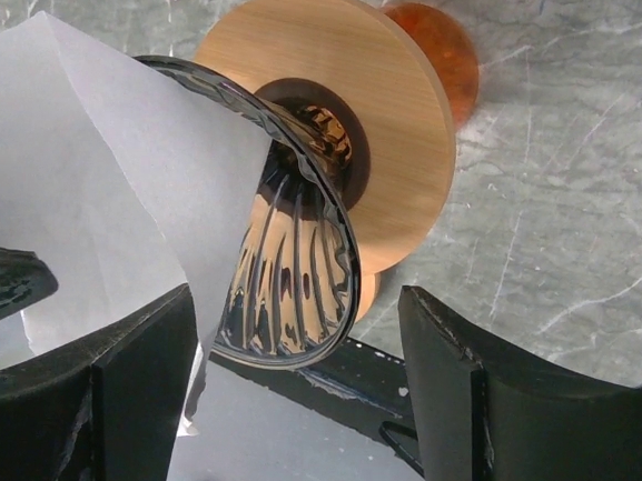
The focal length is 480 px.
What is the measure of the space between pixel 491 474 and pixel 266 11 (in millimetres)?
164

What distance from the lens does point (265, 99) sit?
192mm

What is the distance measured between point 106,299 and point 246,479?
580mm

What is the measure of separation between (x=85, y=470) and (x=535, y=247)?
0.304 metres

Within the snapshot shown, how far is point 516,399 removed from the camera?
0.063m

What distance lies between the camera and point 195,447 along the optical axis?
673 mm

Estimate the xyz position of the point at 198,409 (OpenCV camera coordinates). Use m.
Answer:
(-0.157, 0.216, 0.618)

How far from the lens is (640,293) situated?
30.3 cm

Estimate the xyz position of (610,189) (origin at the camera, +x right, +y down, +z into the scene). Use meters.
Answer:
(0.170, -0.030, 0.282)

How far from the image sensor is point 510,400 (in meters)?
0.065

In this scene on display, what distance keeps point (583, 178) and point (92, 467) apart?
11.55 inches

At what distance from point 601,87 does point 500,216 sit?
0.097m

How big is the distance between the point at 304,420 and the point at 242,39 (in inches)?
17.11

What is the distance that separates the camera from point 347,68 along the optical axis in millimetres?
171

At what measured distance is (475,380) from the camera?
7.9 cm

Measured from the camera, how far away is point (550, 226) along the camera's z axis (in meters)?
0.309

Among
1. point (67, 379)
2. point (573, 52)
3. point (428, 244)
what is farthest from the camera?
point (428, 244)

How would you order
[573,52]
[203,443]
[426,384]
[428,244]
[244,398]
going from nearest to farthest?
[426,384] → [573,52] → [428,244] → [244,398] → [203,443]

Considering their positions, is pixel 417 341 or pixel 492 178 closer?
pixel 417 341

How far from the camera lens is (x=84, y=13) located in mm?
397

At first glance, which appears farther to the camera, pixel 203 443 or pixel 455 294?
pixel 203 443

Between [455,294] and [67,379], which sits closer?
[67,379]

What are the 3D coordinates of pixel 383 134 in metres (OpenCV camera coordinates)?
(0.023, -0.039, 0.177)
